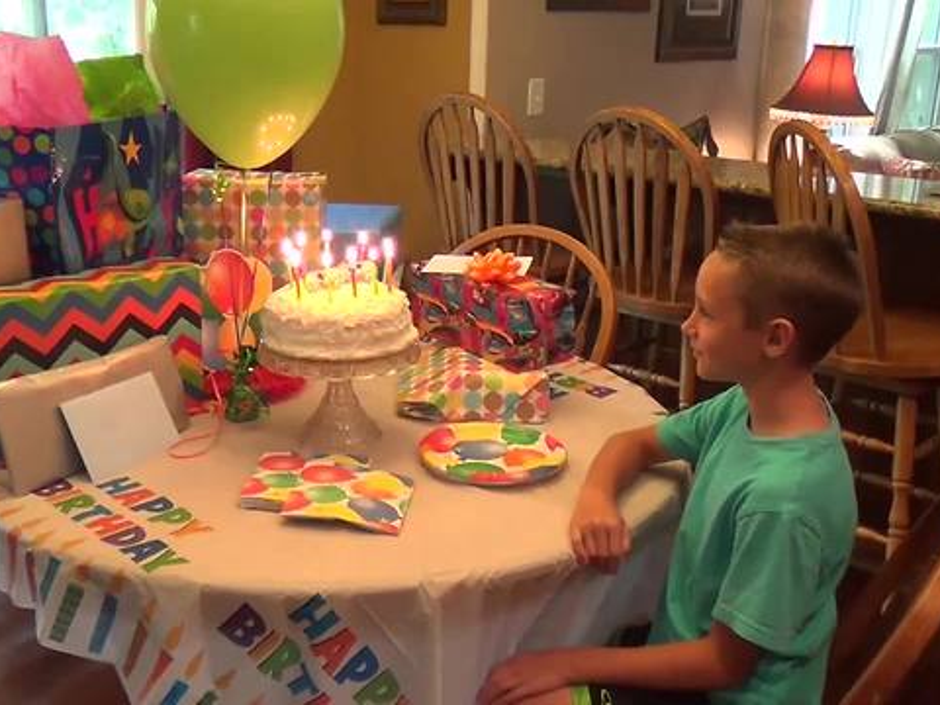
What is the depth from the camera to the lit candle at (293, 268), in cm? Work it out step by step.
Edges: (284, 238), (301, 296)
Physical size across the view ≈ 8.7 cm
Size in pixels = √((301 - 284)² + (296 - 238)²) = 60 px
Focal length ≈ 1060 px
Depth = focal length × physical size / size in pixels = 1060 × 8.7 / 60 = 153.7 cm
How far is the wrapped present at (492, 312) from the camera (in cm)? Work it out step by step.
Edges: (411, 310), (576, 330)
Physical size across the view ≈ 27.5 cm
Size in pixels = √((576 - 411)² + (330 - 310)²) = 166 px
Depth = focal length × physical size / size in pixels = 1060 × 27.5 / 166 = 175.6 cm
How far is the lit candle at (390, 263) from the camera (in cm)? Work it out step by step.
Edges: (389, 236), (390, 290)
Physical size across the view ≈ 8.0 cm
Size in pixels = √((390 - 389)² + (290 - 236)²) = 54 px
Depth = focal length × physical size / size in pixels = 1060 × 8.0 / 54 = 157.0 cm
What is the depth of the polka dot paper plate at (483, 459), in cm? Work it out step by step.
Edges: (418, 454), (567, 454)
Physical size across the view ≈ 20.2 cm
Size in pixels = 567 - 418 = 149 px
Depth = focal length × physical size / size in pixels = 1060 × 20.2 / 149 = 143.7 cm
